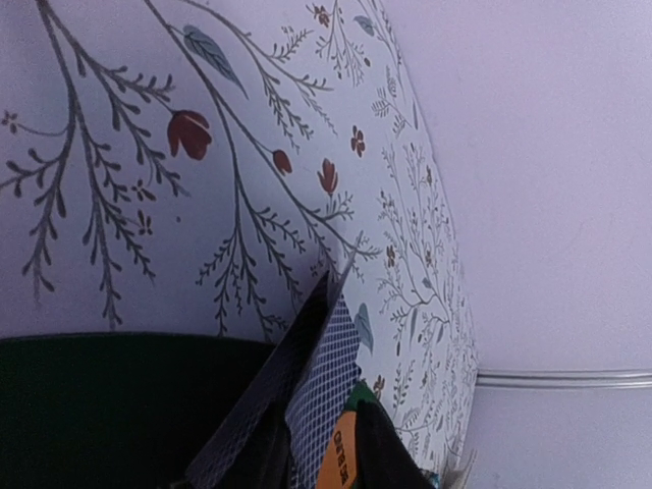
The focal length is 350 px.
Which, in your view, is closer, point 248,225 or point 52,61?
point 52,61

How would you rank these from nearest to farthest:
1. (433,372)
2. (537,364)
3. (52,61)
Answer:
(52,61) → (433,372) → (537,364)

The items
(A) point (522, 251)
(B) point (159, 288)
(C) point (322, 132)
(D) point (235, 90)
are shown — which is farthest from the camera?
(A) point (522, 251)

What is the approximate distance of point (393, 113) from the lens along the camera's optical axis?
0.231m

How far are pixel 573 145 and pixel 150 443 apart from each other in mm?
362

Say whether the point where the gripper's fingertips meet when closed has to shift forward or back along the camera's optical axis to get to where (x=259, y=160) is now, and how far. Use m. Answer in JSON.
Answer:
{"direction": "forward", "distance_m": 0.020}

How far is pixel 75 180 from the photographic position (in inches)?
2.43

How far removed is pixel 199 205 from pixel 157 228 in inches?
0.61

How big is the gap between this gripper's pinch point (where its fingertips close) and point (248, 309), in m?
0.041

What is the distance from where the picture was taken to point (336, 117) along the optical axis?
161 mm

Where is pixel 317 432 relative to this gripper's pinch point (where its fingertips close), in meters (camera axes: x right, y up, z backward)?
(-0.002, -0.011, -0.009)

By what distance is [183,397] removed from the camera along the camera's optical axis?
0.265ft

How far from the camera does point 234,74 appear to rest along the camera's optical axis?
10.4 centimetres

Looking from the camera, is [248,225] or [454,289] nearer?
[248,225]

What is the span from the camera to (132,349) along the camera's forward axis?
7.0 centimetres

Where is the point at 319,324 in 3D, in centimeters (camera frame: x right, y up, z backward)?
(-0.1, -3.2, -12.9)

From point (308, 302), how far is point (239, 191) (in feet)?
0.164

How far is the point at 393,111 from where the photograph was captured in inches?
9.12

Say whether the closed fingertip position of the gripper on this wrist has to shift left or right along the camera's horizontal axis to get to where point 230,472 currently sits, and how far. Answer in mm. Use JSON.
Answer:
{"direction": "left", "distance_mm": 19}

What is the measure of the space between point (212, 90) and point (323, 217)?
0.235 feet

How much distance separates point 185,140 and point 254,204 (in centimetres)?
3.2

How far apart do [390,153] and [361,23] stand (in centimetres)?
9.0

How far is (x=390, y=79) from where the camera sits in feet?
0.761

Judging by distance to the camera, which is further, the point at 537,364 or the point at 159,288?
the point at 537,364

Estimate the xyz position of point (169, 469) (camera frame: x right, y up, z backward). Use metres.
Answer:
(-0.041, -0.061, -0.073)

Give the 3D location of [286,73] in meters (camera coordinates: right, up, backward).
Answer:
(-0.015, 0.067, -0.128)

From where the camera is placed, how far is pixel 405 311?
23.3 centimetres
